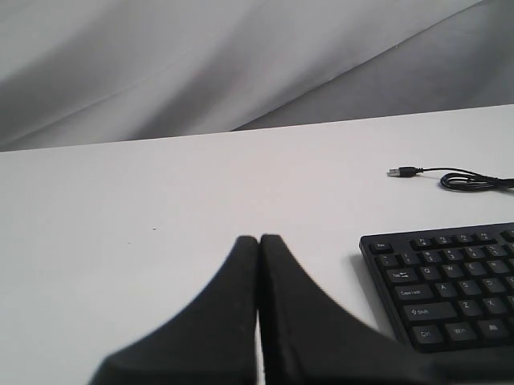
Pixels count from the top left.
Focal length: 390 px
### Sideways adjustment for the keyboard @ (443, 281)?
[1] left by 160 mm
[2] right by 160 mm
[2]

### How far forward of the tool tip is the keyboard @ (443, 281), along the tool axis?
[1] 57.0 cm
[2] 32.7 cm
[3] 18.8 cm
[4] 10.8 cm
[3]

